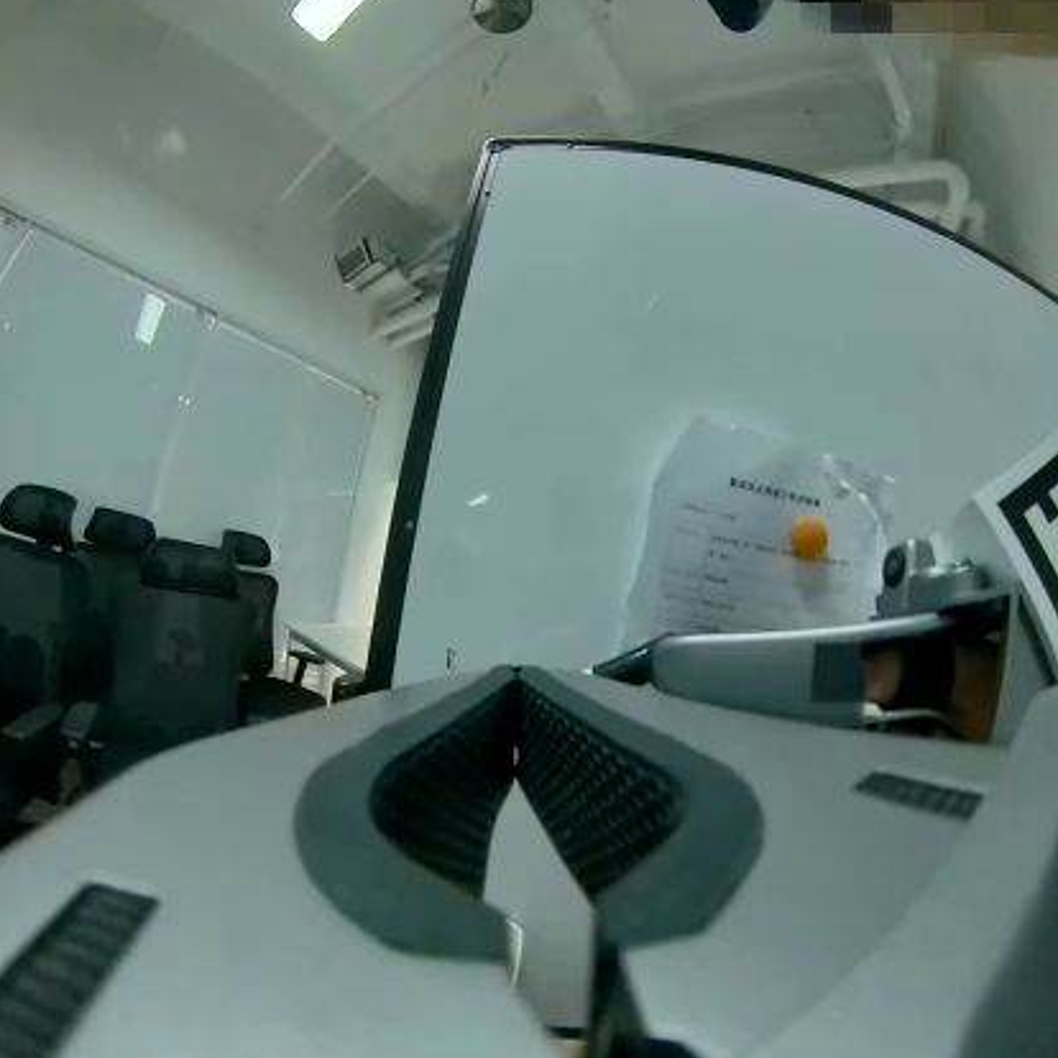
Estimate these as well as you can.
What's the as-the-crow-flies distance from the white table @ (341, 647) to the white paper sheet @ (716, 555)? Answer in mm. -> Around 1954 millimetres.
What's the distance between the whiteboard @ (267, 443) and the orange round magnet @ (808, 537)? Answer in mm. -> Around 2374 millimetres.
